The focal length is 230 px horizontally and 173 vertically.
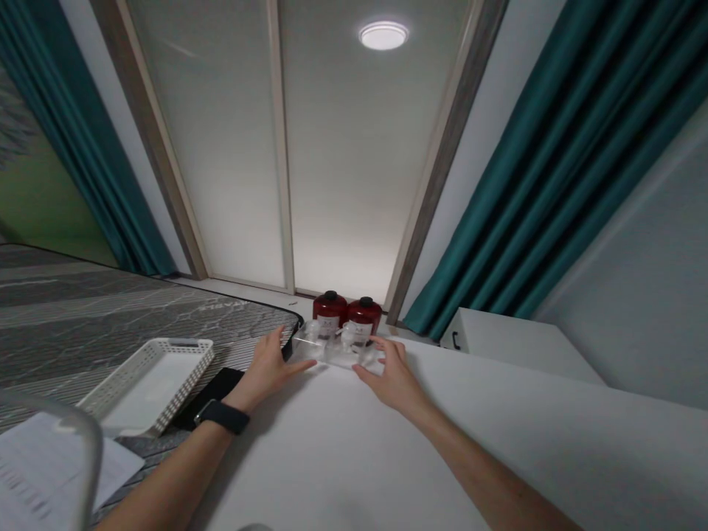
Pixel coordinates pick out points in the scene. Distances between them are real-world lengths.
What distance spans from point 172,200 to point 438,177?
1751mm

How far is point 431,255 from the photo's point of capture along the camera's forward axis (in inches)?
47.13

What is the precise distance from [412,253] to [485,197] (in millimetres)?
473

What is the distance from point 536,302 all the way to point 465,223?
0.620 metres

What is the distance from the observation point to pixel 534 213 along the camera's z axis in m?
0.907

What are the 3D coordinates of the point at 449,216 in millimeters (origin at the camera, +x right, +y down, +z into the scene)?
(423, -287, 1071)

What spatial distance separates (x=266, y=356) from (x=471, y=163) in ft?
3.548

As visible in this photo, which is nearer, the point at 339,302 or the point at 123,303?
the point at 339,302

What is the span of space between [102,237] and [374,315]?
2.685 m

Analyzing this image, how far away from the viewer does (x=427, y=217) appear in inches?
45.22

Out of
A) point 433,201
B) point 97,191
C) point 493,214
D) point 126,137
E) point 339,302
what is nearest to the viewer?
point 339,302

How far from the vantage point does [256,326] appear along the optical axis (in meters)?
0.788

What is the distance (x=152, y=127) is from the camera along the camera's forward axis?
1.287 m

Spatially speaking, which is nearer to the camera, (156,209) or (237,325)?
(237,325)

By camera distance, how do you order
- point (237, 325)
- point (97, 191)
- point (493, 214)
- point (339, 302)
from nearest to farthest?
1. point (339, 302)
2. point (237, 325)
3. point (493, 214)
4. point (97, 191)

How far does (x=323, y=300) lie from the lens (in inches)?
19.06

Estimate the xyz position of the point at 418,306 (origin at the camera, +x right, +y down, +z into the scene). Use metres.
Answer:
(0.374, 0.319, 1.381)

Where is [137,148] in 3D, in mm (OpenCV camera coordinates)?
(-1334, -953, 1361)

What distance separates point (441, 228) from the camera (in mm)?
1119

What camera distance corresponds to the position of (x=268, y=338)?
15.93 inches

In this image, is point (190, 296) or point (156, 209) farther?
point (156, 209)

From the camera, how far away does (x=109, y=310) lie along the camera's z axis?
81.7cm

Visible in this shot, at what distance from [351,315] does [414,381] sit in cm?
18.4
